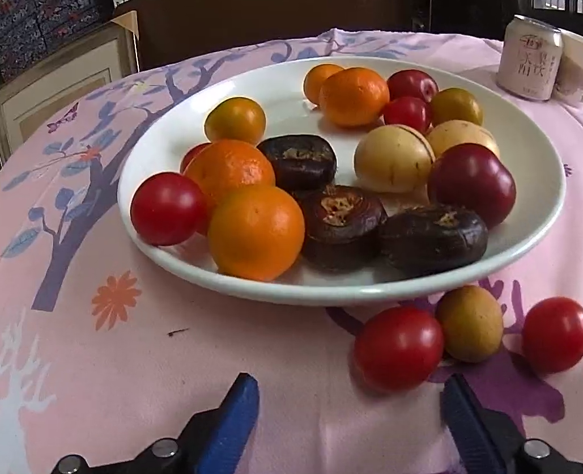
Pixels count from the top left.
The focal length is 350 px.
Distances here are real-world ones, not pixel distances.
From the spot at (569, 283) to the spot at (263, 160) it is 6 inches.
From the spot at (289, 260) to the spot at (394, 6) it is 42 inches.
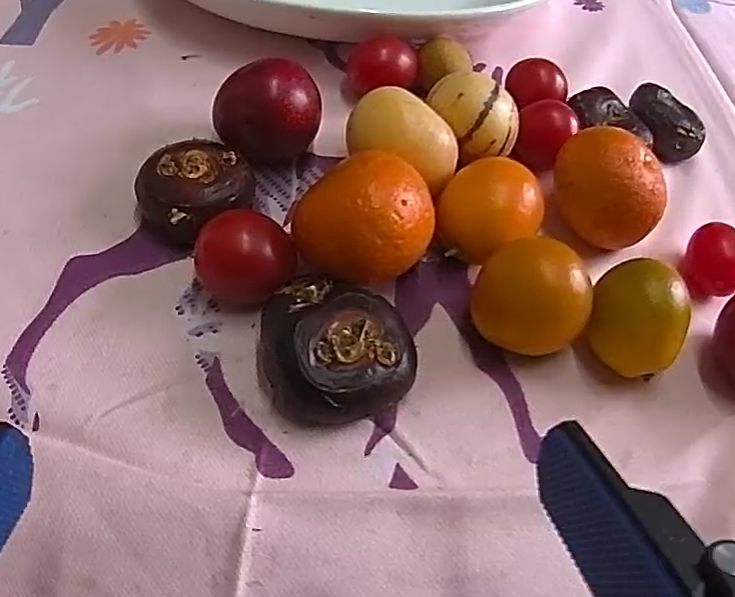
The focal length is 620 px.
From the spot at (719, 140) to the spot at (297, 470) it is 11 inches.
From the spot at (696, 79) to the spot at (84, 176) it is 14 inches.
